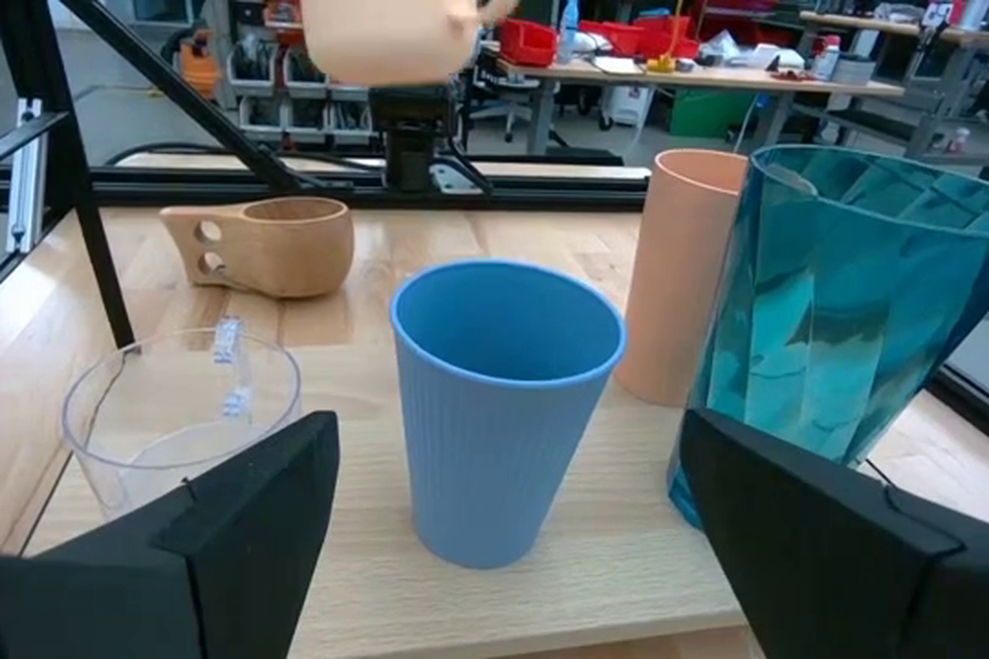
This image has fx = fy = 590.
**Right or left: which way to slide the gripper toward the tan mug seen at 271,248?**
left

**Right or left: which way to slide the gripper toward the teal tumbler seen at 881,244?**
right

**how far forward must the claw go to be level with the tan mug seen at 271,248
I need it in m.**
About 0.357 metres, forward only.

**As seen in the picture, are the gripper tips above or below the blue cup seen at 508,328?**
In the picture, the gripper tips are below the blue cup seen at 508,328.

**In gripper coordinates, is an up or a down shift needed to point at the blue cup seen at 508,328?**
Go down.

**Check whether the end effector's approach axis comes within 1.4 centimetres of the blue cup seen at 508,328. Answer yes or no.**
No

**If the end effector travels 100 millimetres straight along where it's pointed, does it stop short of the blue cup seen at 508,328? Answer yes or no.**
Yes

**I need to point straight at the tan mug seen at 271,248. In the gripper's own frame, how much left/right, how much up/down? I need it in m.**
The gripper should go 0.152 metres left and 0.045 metres down.

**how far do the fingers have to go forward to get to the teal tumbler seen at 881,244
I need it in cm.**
Roughly 7.4 centimetres.

